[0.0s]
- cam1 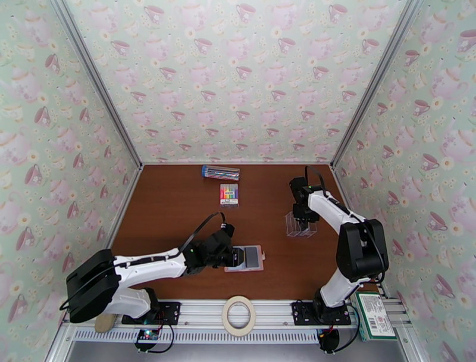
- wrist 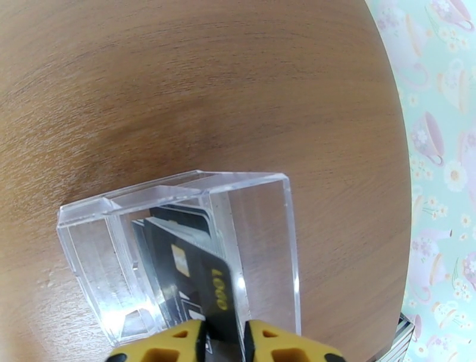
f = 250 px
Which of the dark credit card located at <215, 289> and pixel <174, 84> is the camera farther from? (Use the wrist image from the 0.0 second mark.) pixel <174, 84>
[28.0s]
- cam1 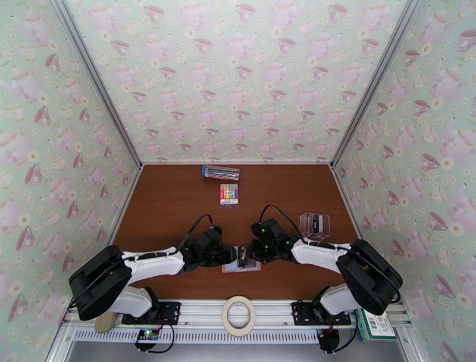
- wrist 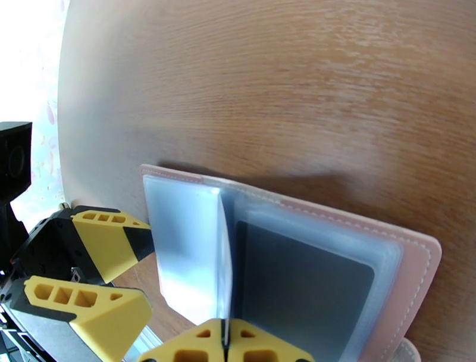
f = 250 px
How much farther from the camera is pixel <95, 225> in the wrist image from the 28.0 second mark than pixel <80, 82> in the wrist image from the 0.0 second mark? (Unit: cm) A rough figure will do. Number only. 3
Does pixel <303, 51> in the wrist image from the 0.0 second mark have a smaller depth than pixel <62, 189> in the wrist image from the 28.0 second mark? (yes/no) Yes
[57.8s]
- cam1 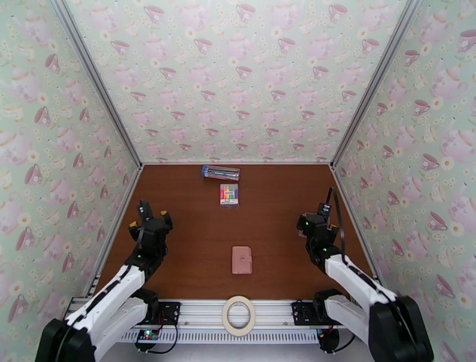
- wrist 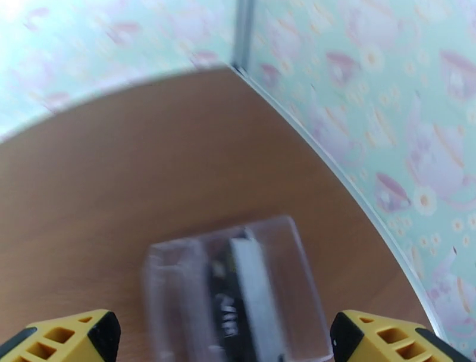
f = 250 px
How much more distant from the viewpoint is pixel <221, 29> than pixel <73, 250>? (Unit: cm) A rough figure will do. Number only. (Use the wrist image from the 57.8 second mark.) 21
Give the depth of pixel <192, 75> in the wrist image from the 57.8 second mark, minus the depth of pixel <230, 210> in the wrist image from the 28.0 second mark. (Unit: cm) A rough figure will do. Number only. 31
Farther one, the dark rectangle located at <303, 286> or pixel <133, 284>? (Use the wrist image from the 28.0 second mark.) pixel <133, 284>
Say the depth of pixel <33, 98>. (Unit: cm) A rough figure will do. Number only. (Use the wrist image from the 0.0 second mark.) 11
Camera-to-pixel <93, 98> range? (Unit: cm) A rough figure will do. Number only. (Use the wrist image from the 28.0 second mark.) 22
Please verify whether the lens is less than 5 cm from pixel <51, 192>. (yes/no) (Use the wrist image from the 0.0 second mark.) No
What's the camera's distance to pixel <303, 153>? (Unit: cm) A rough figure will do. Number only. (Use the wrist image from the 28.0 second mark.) 8
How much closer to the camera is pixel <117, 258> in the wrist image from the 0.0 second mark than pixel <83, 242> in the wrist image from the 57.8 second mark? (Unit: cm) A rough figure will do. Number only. 7
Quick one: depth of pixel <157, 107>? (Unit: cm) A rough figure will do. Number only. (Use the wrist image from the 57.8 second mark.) 34
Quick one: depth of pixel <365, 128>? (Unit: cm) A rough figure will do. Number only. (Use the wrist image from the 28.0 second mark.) 6
